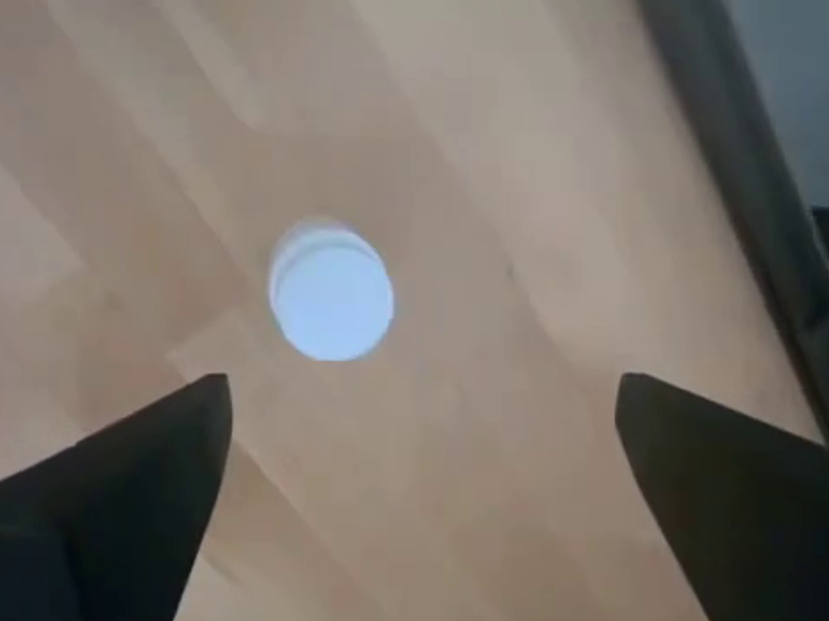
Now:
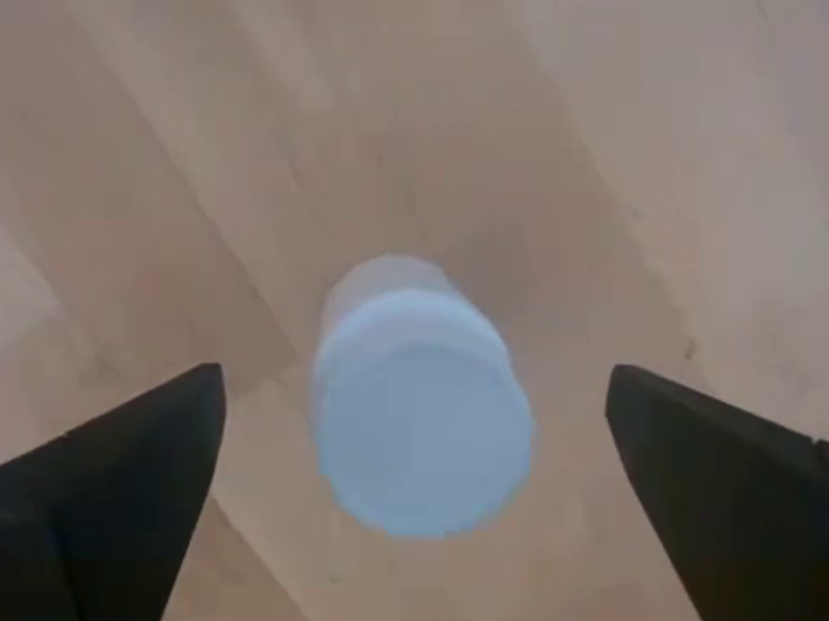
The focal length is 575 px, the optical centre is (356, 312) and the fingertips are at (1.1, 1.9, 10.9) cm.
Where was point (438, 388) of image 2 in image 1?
[345, 278]
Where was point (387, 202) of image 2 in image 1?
[306, 180]
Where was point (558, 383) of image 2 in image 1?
[424, 294]
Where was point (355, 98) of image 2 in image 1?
[282, 109]
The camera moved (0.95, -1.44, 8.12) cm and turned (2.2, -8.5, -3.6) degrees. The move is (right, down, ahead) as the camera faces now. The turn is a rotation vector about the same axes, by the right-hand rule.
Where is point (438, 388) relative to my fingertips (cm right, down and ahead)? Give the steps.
Match in image 1: (345, 278)
Lens distortion: small
Corrected for the turn = (345, 278) rotated by (-2.2, 8.5, 3.6) degrees = (432, 302)
Shift in y = 302 - 388 = -86 px
Pixels from centre = 302 - 312 = -10 px
Depth = (focal length · move down - pixels from centre · move ahead) / shift = (575 · (-1.44) - (-10) · 8.12) / (-86) = (-828 - (-81.2)) / (-86) = -746.8 / (-86) = 8.7 cm
Right of the camera = (x - centre x) · depth / focal length = (438 - 356) · 8.7 / 575 = 1.2 cm
Down from the camera = (y - centre y) · depth / focal length = (388 - 312) · 8.7 / 575 = 1.1 cm
From the fingertips = (right, down, depth) - fingertips = (1.2, 1.1, 8.7) - (1.1, 1.9, 10.9) = (0.1, -0.8, -2.2) cm
Between the fingers? maybe
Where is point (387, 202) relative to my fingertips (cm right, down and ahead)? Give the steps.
Match in image 1: (306, 180)
Lens distortion: small
Corrected for the turn = (306, 180) rotated by (-2.2, 8.5, 3.6) degrees = (399, 203)
Shift in x = 399 - 387 = 12 px
Pixels from centre = 399 - 356 = 43 px
Depth = (focal length · move right - pixels from centre · move ahead) / shift = (575 · 0.95 - 43 · 8.12) / 12 = (546.25 - 349.16) / 12 = 197.09 / 12 = 16.4 cm
Right of the camera = (x - centre x) · depth / focal length = (387 - 356) · 16.4 / 575 = 0.9 cm
Down from the camera = (y - centre y) · depth / focal length = (202 - 312) · 16.4 / 575 = -3.1 cm
From the fingertips = (right, down, depth) - fingertips = (0.9, -3.1, 16.4) - (1.1, 1.9, 10.9) = (-0.2, -5.0, 5.5) cm
Between the fingers? no
